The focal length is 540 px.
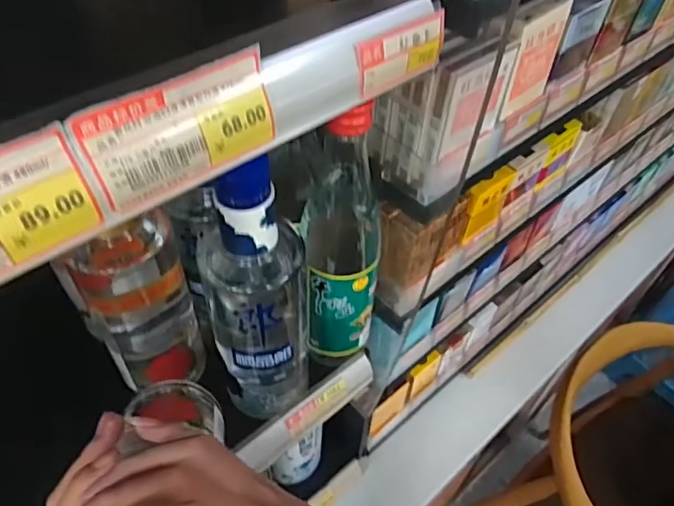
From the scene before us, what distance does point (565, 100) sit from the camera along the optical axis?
0.454 metres

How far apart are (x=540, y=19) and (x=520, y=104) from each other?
0.068 m

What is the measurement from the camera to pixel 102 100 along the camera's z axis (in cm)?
17.2

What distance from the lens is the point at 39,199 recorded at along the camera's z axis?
170 millimetres

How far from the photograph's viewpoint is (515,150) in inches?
17.70

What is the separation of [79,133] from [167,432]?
0.616ft

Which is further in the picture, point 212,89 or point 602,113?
point 602,113

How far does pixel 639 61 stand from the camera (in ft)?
1.712

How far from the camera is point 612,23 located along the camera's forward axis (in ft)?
1.434

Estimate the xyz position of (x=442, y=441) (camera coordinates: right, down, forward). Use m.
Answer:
(0.177, 0.313, 0.909)

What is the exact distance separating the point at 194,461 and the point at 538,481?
978mm

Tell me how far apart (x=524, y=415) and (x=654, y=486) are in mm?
452

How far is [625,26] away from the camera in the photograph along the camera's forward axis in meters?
0.461

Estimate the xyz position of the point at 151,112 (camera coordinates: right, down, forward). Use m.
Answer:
(-0.063, -0.048, 0.183)

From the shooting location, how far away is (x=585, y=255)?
0.958 m

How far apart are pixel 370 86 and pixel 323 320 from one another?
0.801 ft

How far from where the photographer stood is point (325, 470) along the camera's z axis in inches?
27.81

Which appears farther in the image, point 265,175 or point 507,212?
point 507,212

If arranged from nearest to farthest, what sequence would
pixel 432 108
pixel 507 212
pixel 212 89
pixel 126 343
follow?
pixel 212 89, pixel 432 108, pixel 126 343, pixel 507 212

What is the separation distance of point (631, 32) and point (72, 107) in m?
0.492

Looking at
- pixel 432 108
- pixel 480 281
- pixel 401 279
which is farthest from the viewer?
pixel 480 281

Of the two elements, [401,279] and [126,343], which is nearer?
[126,343]

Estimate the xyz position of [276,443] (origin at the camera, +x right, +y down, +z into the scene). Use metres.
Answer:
(-0.050, 0.159, 0.458)
